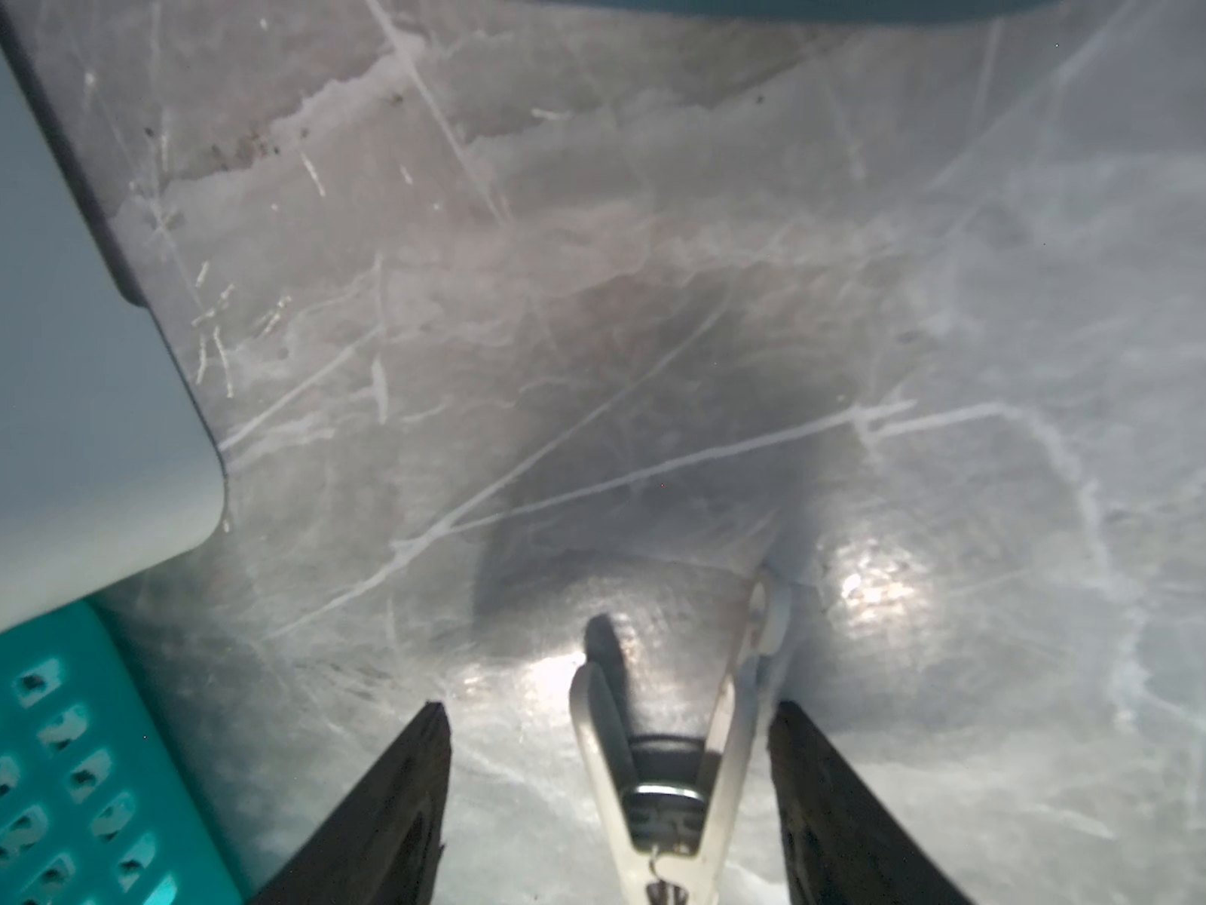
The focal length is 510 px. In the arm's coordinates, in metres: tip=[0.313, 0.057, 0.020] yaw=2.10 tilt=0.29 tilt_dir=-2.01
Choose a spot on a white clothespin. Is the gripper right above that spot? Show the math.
White clothespin: pixel (672, 753)
Going straight down, the gripper lands at: (619, 701)
Gap right in the image ≈ 0.010 m
Gap up in the image ≈ -0.012 m
Image right, in the arm's axes = (cos(yaw), sin(yaw)) = (cos(2.10), sin(2.10)) = (-0.505, 0.863)
Image up, in the arm's axes = (-sin(yaw), cos(yaw)) = (-0.863, -0.505)
Move = gap right · image right + gap up · image up = 0.010 · (-0.505, 0.863) + (-0.012) · (-0.863, -0.505) = (0.005, 0.015) m
New position = tip + move = (0.313, 0.057) + (0.005, 0.015) = (0.318, 0.072) m
Distance to move = √(0.005² + 0.015²) = 0.016 m
Lined up (within 0.02 m)? 0.016 < 0.02, so yes
